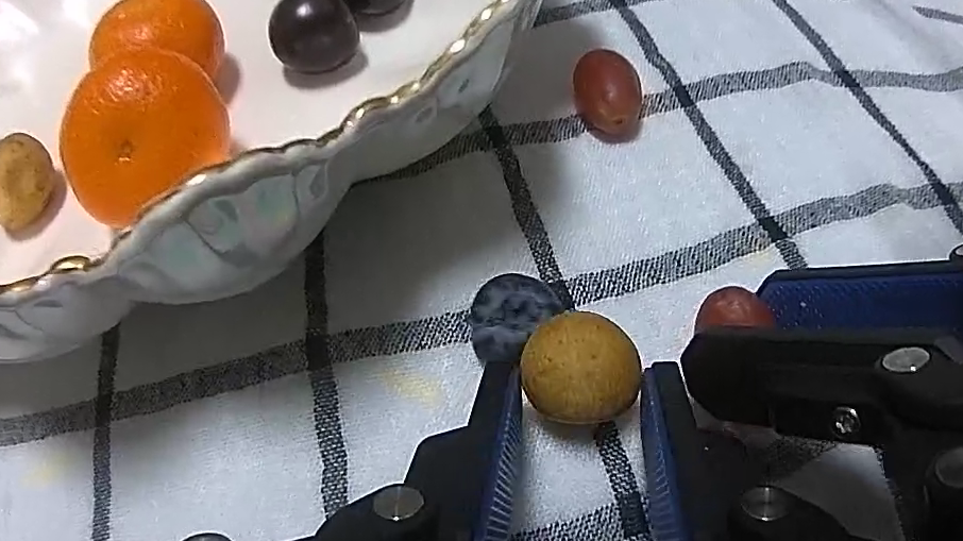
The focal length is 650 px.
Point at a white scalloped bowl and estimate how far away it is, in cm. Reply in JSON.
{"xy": [419, 104], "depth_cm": 11.0}
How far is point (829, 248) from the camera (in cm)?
16.3
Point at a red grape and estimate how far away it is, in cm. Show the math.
Position in the image: (607, 90)
Edges: (572, 95), (643, 95)
Span in pixels = 643 − 572 = 71 px
Actual span ≈ 2.0 cm
Distance = focal length × actual span ÷ span in pixels = 650 × 2.0 ÷ 71 = 18.3 cm
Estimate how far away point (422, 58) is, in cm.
18.2
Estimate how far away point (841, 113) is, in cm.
19.1
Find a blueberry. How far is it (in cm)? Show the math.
Position in the image: (514, 322)
Edges: (475, 350), (541, 279)
Span in pixels = √((541 − 475)² + (350 − 279)²) = 97 px
Actual span ≈ 2.1 cm
Distance = focal length × actual span ÷ span in pixels = 650 × 2.1 ÷ 97 = 14.1 cm
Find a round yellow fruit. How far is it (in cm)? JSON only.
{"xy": [580, 367], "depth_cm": 11.8}
